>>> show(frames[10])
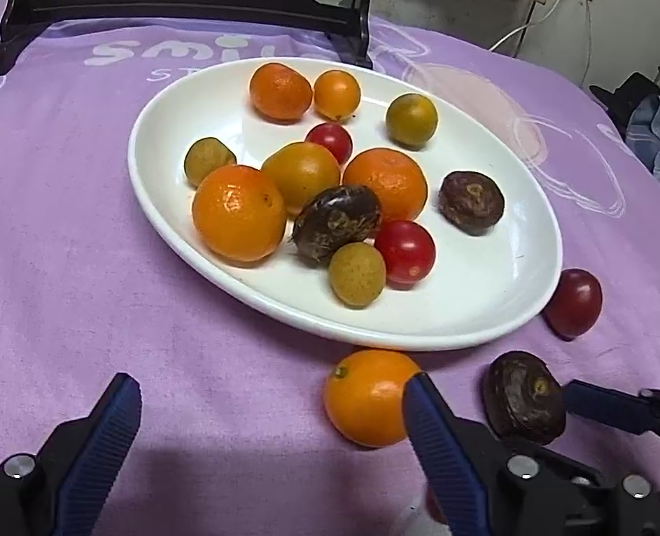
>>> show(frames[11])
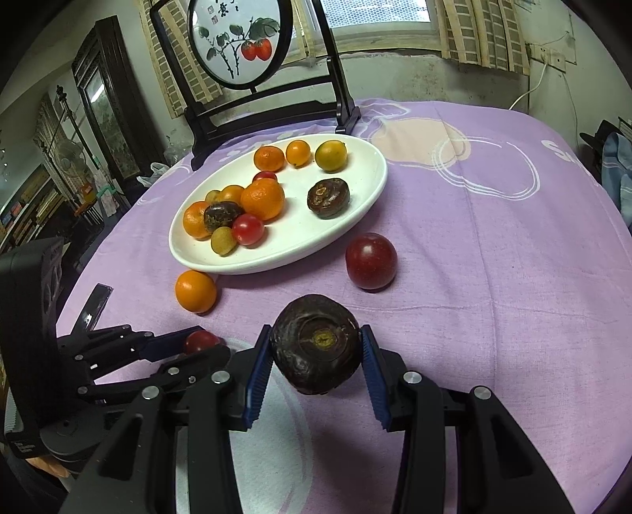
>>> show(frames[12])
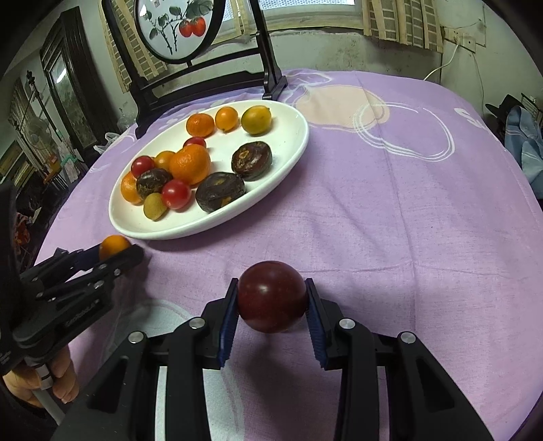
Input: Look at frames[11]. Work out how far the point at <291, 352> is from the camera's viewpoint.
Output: The distance from the camera to the point at <291, 352> is 4.0 inches.
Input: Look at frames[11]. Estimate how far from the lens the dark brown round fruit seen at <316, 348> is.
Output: The camera sees the dark brown round fruit seen at <316, 348> at a depth of 4.0 inches.
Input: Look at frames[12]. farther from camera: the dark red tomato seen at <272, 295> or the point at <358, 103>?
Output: Looking at the dark red tomato seen at <272, 295> and the point at <358, 103>, the one further back is the point at <358, 103>.
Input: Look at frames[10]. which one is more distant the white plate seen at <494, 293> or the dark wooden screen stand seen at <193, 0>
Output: Seen from the camera, of the white plate seen at <494, 293> and the dark wooden screen stand seen at <193, 0> the further one is the dark wooden screen stand.
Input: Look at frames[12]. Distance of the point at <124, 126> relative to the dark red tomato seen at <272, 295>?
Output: The straight-line distance between the dark red tomato seen at <272, 295> and the point at <124, 126> is 66.0 inches.
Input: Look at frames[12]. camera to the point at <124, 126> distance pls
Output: Seen from the camera, the point at <124, 126> lies at a depth of 43.0 inches.
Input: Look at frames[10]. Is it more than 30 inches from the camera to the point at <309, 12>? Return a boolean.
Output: False
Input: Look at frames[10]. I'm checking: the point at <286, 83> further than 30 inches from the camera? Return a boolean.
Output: False
